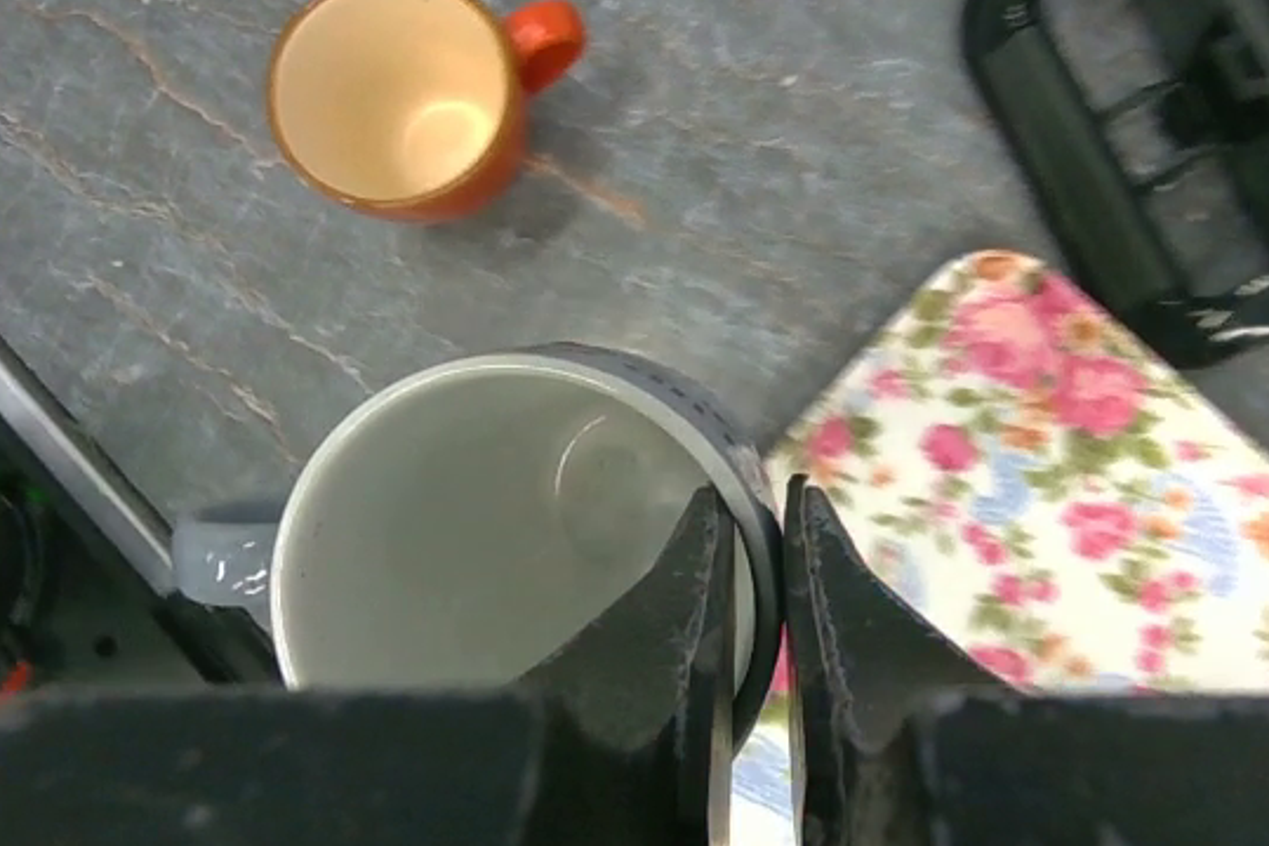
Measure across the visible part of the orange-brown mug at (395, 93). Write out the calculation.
True size ≈ 6.7 cm
Edge pixels: (269, 69), (525, 119)
Size in the image = √((525 - 269)² + (119 - 69)²) = 261 px
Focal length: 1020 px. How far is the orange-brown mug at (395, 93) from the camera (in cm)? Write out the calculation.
Depth = focal length × true size / size in the image = 1020 × 6.7 / 261 = 26.2 cm
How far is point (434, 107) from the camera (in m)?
0.31
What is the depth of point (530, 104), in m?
0.32
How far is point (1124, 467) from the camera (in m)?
0.30
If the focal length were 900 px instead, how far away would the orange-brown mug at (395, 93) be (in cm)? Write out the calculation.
Depth = focal length × true size / size in the image = 900 × 6.7 / 261 = 23.1 cm
